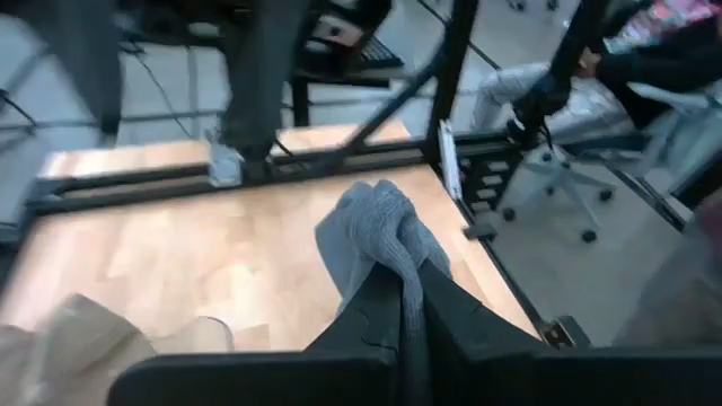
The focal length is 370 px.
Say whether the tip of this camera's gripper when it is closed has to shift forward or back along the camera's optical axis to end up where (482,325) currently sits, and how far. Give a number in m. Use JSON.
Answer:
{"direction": "back", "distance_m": 0.044}

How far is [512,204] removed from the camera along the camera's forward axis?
76.24 inches

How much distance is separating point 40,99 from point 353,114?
208.2cm

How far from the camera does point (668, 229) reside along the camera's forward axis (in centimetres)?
191.0

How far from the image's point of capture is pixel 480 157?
823 mm

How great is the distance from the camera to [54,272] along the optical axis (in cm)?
53.9

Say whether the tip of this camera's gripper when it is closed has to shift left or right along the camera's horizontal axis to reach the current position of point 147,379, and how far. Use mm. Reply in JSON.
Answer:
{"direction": "left", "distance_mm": 31}

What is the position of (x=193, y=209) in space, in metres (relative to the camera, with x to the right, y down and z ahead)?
(-0.305, 0.004, 0.651)

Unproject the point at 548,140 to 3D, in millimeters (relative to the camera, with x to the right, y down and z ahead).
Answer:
(445, -160, 875)

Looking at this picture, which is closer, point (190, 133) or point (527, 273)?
point (527, 273)

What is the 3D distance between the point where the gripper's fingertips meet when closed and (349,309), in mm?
39

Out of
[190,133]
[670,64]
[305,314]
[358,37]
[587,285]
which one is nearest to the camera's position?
[358,37]

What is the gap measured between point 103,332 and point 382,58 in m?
0.840

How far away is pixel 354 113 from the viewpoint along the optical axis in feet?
8.605

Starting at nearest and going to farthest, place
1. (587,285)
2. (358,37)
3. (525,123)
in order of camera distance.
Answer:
(358,37)
(525,123)
(587,285)

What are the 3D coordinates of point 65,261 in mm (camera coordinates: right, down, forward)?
(-457, 83, 554)

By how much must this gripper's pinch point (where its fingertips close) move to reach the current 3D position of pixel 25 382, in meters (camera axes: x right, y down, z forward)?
(-0.291, 0.127, 0.192)

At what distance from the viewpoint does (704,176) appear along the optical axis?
176.0 centimetres

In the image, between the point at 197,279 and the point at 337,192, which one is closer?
the point at 197,279

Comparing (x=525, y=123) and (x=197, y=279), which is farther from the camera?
(x=525, y=123)

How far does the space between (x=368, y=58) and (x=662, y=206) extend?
6.549ft

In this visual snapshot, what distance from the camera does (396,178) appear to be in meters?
0.754

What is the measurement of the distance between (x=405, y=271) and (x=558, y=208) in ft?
7.036

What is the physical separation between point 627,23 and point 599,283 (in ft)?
3.540

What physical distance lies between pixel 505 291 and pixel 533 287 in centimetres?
116.0

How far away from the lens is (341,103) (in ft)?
8.908

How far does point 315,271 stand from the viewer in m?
0.577
